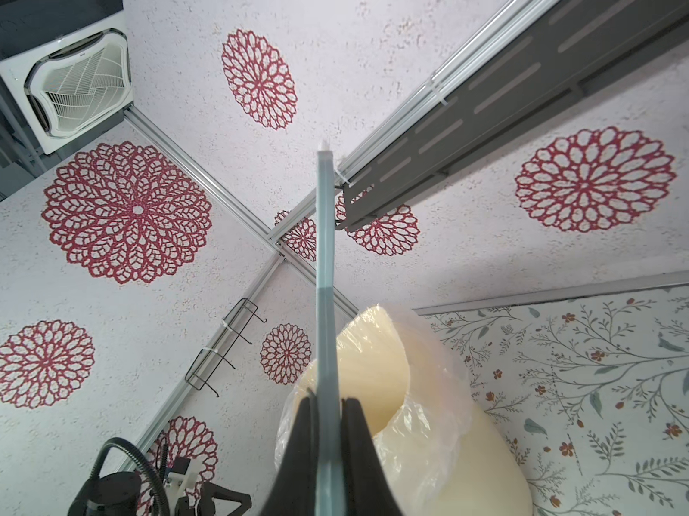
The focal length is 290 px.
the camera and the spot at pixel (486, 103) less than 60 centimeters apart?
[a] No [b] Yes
[b]
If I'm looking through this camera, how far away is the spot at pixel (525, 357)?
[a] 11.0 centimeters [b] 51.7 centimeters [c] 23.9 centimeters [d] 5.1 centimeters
[b]
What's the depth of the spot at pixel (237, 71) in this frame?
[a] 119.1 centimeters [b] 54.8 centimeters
[b]
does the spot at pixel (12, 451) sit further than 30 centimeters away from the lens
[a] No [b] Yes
[b]
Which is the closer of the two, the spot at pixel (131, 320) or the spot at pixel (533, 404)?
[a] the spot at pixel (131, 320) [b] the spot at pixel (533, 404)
[b]
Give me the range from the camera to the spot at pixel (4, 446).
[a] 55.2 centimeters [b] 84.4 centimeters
[a]
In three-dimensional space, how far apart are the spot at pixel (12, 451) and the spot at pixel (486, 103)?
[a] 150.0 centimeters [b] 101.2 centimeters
[b]
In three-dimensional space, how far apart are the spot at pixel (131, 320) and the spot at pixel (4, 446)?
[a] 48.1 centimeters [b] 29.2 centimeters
[b]
